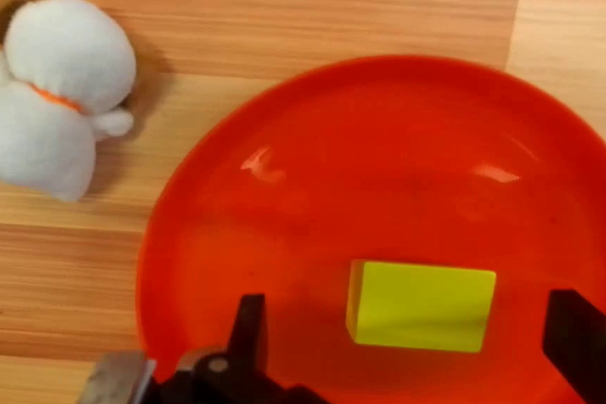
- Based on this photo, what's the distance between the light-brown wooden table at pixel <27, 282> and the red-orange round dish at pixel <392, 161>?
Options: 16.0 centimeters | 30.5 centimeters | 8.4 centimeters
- 16.0 centimeters
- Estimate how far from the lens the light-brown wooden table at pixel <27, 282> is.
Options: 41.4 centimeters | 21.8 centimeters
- 21.8 centimeters
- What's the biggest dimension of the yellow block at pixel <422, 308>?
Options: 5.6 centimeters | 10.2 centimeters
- 5.6 centimeters
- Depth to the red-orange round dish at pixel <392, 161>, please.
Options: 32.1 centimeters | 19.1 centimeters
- 19.1 centimeters
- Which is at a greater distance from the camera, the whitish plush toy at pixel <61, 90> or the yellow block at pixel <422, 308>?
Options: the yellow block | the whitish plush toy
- the yellow block
